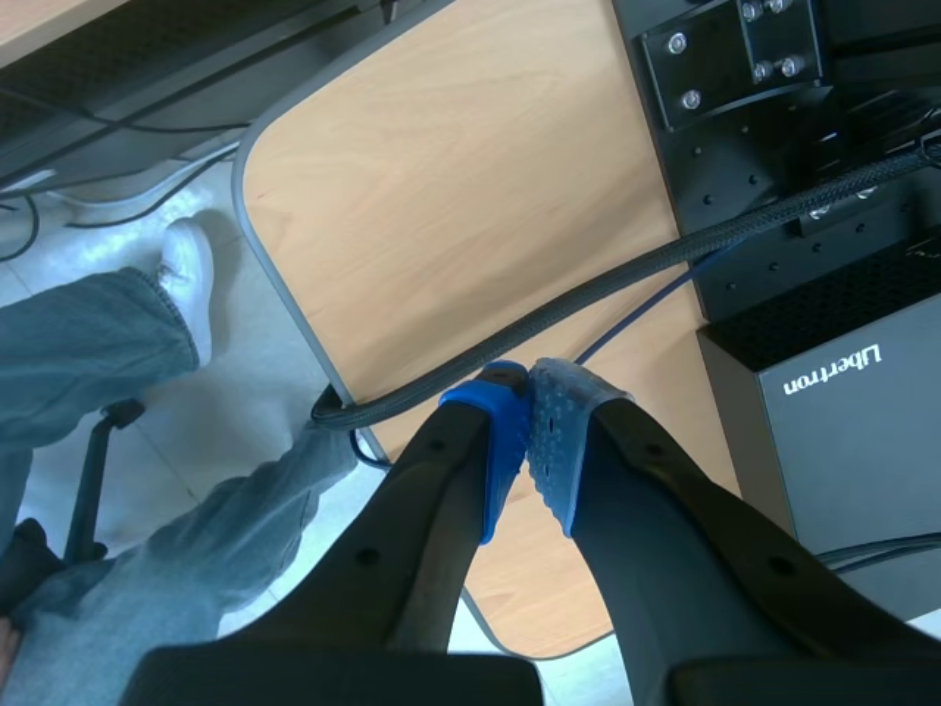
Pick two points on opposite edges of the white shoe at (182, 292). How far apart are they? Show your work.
Actual span ~ 6.9 cm
Edge pixels: (165, 292), (210, 292)
Span in pixels = 210 - 165 = 45 px
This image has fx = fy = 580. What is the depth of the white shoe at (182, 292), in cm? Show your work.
Distance = focal length * actual span / span in pixels = 580 * 6.9 / 45 = 88.9 cm
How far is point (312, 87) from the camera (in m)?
0.31
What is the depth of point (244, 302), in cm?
105.1
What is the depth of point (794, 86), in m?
0.29
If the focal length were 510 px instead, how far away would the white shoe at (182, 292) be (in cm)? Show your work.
Distance = focal length * actual span / span in pixels = 510 * 6.9 / 45 = 78.2 cm
